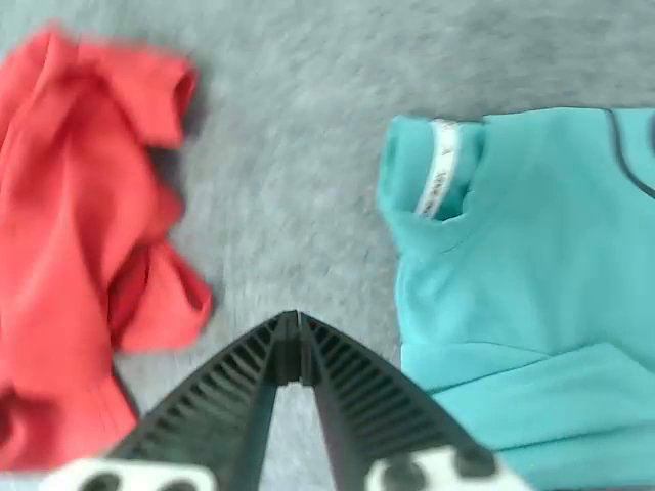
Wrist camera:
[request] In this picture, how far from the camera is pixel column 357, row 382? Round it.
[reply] It's 10 cm away.
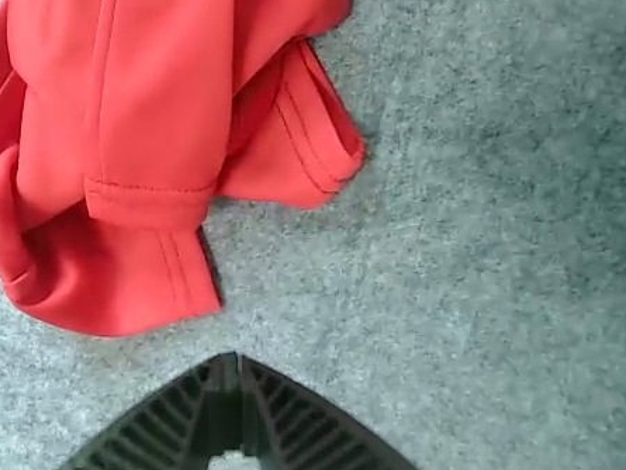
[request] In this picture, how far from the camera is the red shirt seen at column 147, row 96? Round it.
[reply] It's 21 cm away.
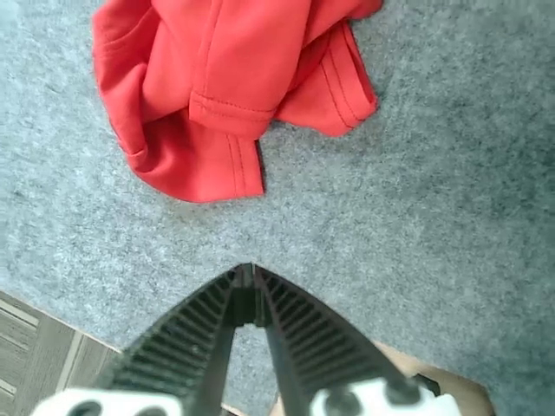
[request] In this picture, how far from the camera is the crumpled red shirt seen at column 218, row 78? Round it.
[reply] It's 20 cm away.
